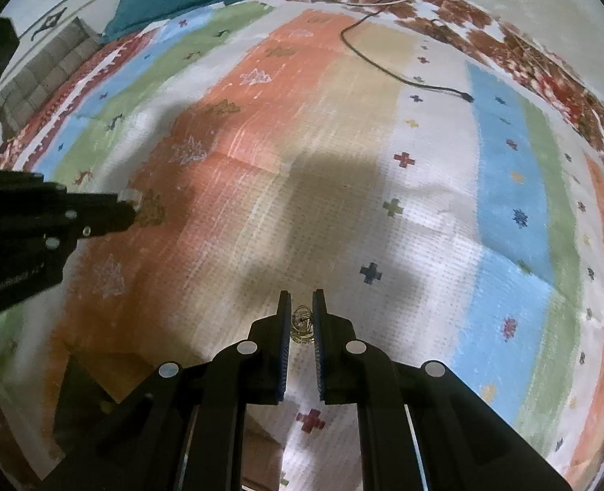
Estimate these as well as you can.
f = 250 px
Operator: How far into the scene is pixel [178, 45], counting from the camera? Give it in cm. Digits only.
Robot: 30.0
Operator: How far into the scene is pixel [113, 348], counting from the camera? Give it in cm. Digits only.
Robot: 15.0
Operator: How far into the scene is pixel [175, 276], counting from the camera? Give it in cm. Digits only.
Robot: 17.4
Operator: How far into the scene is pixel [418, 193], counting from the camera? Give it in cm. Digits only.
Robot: 19.6
